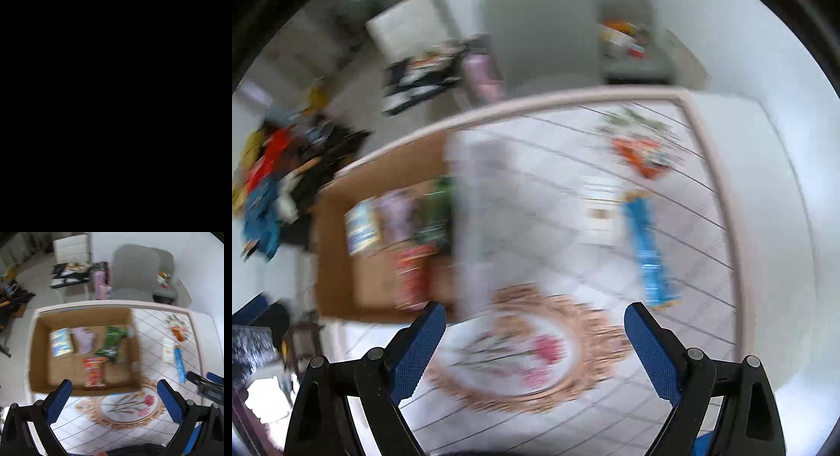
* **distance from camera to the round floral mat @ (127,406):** 33.6 cm
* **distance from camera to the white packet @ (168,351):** 41.3 cm
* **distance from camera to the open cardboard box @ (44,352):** 34.7 cm
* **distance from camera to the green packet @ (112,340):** 35.0 cm
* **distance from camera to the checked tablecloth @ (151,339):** 42.3 cm
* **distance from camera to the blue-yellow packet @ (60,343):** 33.4 cm
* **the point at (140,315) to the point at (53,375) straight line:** 43.7 cm
